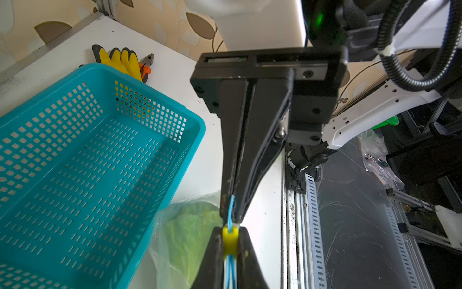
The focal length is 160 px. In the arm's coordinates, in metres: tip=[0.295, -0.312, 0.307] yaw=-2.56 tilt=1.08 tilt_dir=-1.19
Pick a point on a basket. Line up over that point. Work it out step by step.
Basket: pixel (100, 141)
Spot straight below the gripper: (230, 235)
Gap right in the picture: about -0.208 m
Gap up in the picture: about 0.190 m
Picture right, in the arm's axes = (cos(yaw), sin(yaw)) = (cos(-2.56), sin(-2.56)) = (-0.836, -0.549)
Picture up, in the arm's axes = (-sin(yaw), cos(yaw)) = (0.549, -0.836)
Move = gap right * picture right + gap up * picture up = -0.208 * (-0.836, -0.549) + 0.190 * (0.549, -0.836) = (0.278, -0.045) m
New position = tip + move = (0.295, -0.312) + (0.278, -0.045) = (0.573, -0.357) m
Length of the move = sqrt(0.278^2 + (-0.045)^2) = 0.282 m
Lined up to begin with (within 0.02 m)? 0.282 >= 0.02, so no
